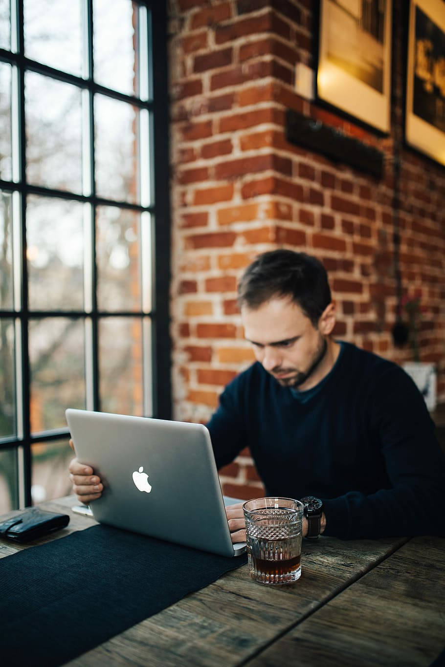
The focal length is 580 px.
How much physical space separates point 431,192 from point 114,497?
245 centimetres

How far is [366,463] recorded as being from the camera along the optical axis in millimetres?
1474

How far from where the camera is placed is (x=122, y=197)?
1997 mm

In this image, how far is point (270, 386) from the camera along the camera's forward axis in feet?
5.45

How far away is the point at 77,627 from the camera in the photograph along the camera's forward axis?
83 cm

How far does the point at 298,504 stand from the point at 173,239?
131 cm

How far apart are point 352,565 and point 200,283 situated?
1.22 meters

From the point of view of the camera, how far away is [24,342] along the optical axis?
170 centimetres

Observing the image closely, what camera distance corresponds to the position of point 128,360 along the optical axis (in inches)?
79.9

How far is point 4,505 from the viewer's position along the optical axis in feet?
5.64

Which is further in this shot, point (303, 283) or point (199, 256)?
point (199, 256)

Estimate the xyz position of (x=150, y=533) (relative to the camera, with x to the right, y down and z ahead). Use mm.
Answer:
(-143, 400, 1160)

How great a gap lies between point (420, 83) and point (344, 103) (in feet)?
2.84

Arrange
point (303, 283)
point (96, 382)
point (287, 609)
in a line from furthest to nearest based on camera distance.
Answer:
point (96, 382) → point (303, 283) → point (287, 609)

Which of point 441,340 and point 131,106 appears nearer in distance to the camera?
point 131,106

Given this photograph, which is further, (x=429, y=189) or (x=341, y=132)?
(x=429, y=189)

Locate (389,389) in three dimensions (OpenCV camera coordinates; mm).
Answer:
(404, 137, 1408)

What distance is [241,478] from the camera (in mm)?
1942

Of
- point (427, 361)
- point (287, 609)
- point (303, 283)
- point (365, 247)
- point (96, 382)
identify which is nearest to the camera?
point (287, 609)

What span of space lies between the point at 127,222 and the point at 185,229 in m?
0.21

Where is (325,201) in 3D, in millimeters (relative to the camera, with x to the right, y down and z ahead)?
(373, -481, 2104)

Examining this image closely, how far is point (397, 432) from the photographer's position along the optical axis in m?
1.34

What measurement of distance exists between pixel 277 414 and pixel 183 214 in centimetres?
86
